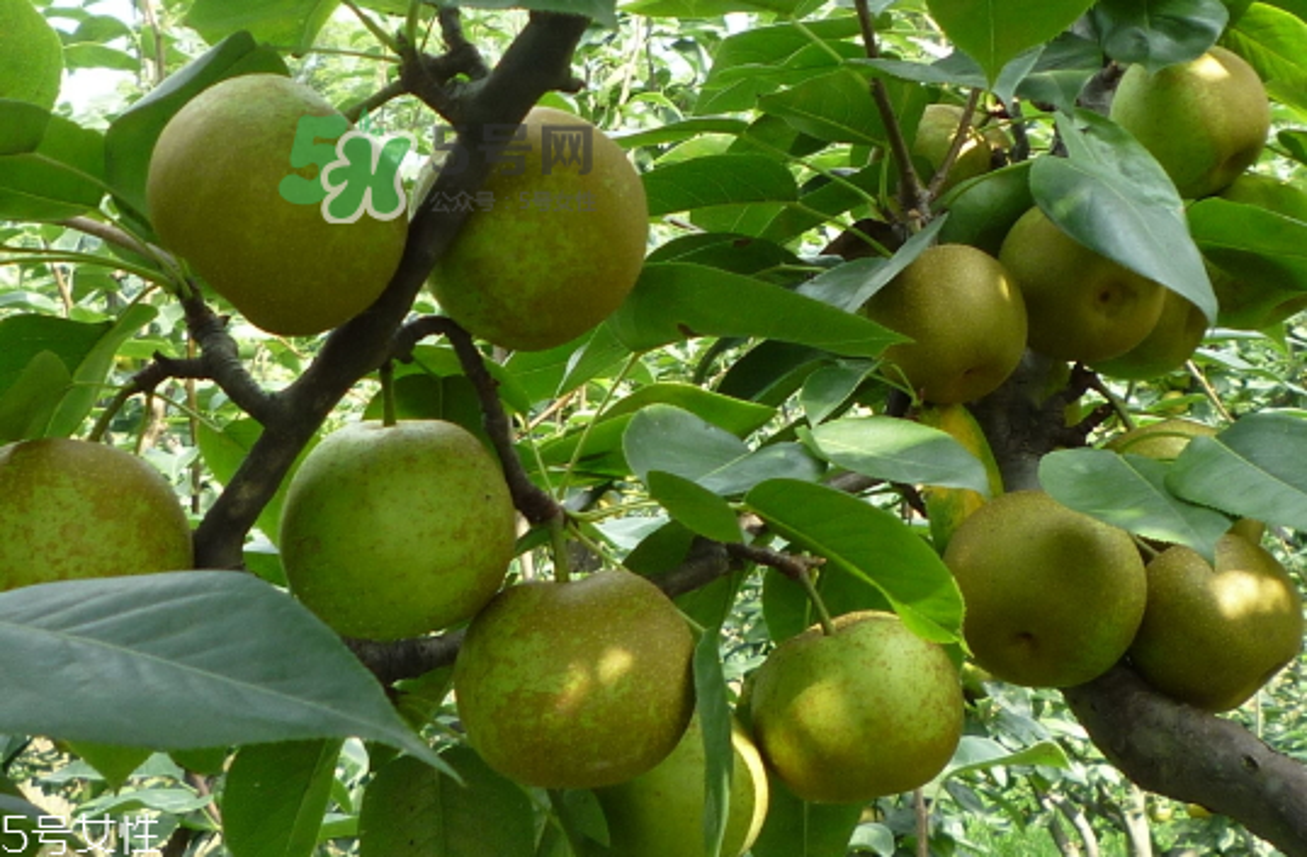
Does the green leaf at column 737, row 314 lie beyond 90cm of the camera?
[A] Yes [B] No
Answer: B
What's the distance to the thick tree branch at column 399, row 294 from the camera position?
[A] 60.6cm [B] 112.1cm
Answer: A
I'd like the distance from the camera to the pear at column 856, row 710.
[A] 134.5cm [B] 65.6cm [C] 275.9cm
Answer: B
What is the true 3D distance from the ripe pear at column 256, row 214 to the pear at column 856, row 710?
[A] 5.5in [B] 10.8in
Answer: B
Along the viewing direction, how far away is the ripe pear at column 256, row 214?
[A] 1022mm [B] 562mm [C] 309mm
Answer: B
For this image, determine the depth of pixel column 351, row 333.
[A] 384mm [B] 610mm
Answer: B
